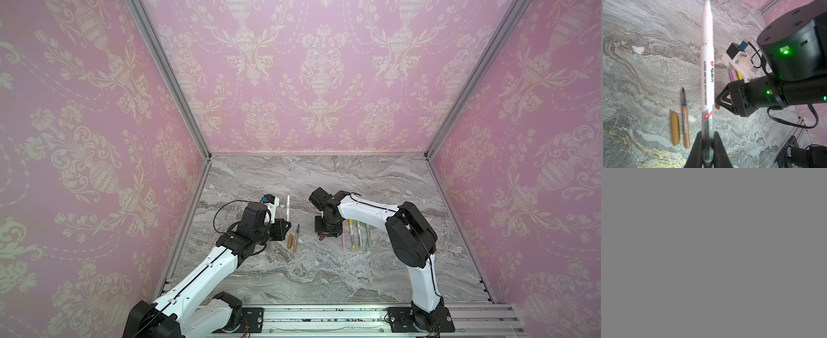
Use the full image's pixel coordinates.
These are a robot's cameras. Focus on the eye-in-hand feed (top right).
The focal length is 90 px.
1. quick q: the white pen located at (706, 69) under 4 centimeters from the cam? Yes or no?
no
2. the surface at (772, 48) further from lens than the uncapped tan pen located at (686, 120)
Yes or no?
no
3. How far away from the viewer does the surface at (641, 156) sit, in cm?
15.7 centimeters
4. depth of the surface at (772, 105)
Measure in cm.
17.1 centimeters
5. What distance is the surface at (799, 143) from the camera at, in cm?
52.2 centimeters
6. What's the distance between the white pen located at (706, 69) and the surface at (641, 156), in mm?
196 millimeters
